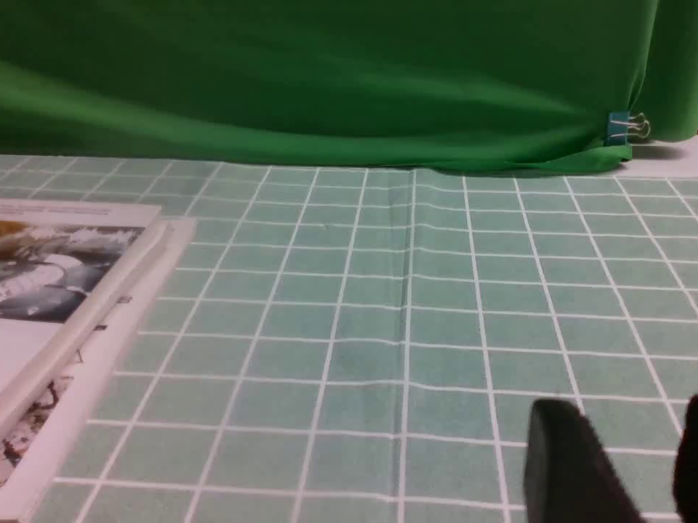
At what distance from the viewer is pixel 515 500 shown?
12.17 inches

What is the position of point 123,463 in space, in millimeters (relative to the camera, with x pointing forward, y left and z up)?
(337, 112, -101)

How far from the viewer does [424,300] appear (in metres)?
0.452

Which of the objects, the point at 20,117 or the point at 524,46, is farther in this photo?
the point at 20,117

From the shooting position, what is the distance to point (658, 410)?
0.359m

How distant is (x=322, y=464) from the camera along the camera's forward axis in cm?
33.3

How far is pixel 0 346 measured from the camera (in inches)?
13.71

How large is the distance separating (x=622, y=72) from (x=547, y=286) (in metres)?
0.237

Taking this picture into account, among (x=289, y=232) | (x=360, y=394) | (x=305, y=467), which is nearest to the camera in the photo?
(x=305, y=467)

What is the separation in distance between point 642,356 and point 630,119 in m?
0.289

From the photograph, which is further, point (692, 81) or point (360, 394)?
point (692, 81)

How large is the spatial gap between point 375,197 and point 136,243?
214 mm

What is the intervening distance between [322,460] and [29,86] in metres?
0.503

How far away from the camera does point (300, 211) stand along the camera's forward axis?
0.565 m

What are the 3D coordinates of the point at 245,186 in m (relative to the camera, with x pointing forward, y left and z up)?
(0.608, 0.094, 0.068)

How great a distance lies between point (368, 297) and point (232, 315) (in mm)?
92

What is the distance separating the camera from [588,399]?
36.7cm

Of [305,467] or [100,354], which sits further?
[100,354]

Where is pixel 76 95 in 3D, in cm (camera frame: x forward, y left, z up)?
(65.2, 25.8, 15.8)

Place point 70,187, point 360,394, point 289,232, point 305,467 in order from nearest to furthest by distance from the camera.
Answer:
point 305,467, point 360,394, point 289,232, point 70,187

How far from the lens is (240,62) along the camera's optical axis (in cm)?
61.6

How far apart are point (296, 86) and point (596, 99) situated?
10.85 inches

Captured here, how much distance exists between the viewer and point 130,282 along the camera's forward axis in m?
0.466
